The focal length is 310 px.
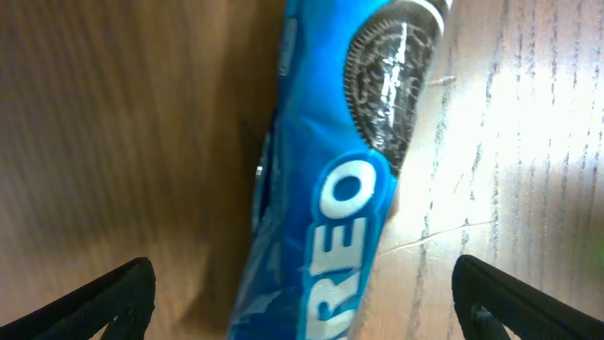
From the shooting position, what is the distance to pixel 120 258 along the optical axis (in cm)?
13.2

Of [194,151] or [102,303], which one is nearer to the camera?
[102,303]

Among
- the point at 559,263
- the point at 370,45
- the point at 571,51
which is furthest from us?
the point at 559,263

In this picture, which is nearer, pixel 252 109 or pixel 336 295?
pixel 336 295

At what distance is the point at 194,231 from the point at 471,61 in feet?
0.41

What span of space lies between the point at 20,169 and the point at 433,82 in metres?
0.16

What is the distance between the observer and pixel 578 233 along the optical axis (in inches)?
4.87

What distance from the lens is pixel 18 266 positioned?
13.4cm

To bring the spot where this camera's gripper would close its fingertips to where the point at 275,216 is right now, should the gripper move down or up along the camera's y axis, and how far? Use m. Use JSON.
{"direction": "up", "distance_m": 0.021}

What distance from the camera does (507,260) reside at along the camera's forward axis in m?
0.13

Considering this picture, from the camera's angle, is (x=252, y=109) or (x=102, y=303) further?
(x=252, y=109)

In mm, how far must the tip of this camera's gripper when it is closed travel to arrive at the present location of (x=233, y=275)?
49

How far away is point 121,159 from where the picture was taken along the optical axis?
0.12m

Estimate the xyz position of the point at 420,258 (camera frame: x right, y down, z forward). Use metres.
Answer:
(0.051, 0.038, 0.129)

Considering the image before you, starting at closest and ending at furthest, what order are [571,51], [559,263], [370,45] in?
1. [370,45]
2. [571,51]
3. [559,263]

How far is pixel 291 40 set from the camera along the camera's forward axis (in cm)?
7.7

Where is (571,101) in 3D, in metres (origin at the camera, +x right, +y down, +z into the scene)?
(0.099, -0.024, 0.110)

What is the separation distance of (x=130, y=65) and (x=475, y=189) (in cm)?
13.9

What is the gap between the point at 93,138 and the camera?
0.388ft

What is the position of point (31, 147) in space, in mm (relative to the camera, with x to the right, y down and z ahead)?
(-106, -8, 120)

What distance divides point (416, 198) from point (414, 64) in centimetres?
6.5

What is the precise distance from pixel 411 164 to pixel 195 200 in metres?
0.09

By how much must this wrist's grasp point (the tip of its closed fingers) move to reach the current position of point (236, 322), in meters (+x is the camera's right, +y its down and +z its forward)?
(-0.020, 0.015, 0.004)

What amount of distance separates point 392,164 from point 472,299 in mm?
45

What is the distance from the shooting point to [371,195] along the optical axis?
79 mm

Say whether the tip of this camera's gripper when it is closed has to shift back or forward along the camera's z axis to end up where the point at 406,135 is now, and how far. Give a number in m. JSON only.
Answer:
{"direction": "back", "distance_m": 0.018}

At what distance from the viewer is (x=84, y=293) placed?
0.07 meters
